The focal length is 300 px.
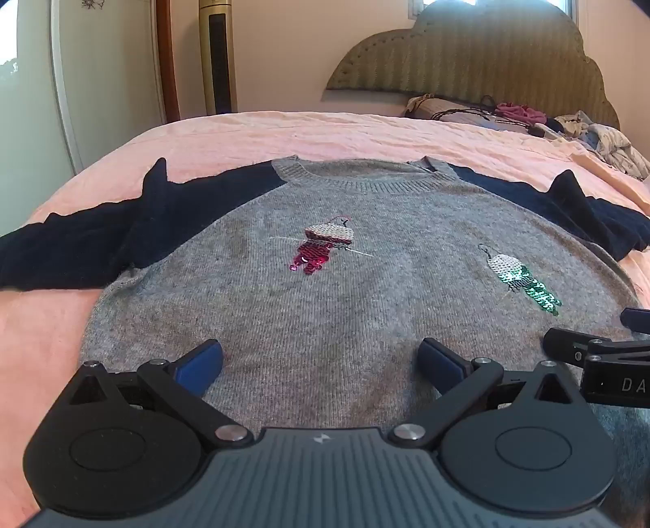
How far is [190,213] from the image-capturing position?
0.793ft

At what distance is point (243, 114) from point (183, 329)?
1.991ft

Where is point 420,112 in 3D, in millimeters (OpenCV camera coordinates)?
(416, -669, 1109)

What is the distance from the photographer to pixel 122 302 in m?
0.158

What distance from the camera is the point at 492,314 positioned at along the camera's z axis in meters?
0.168

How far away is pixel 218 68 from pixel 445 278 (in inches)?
48.01

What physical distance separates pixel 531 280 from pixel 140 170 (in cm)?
47.2

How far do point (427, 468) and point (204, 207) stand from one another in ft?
0.844

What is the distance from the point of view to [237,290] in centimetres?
17.8

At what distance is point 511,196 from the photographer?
0.987 ft

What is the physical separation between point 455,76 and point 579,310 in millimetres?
1479

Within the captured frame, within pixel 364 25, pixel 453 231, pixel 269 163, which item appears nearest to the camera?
pixel 453 231

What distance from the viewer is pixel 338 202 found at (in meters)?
0.272

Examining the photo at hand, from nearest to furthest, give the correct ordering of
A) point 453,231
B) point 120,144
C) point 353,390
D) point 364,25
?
point 353,390 < point 453,231 < point 120,144 < point 364,25

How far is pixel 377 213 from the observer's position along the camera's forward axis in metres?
0.259

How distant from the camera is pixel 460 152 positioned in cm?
41.2

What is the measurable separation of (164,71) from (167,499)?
63.44 inches

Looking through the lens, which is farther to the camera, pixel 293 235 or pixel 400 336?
pixel 293 235

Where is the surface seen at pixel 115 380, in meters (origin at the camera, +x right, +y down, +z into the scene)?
(-0.064, 0.034, 0.074)

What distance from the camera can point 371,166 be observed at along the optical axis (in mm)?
338

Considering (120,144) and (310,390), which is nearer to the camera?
(310,390)

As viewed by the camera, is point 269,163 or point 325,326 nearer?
point 325,326

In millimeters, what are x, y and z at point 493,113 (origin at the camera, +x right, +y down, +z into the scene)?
(820, -754, 1141)
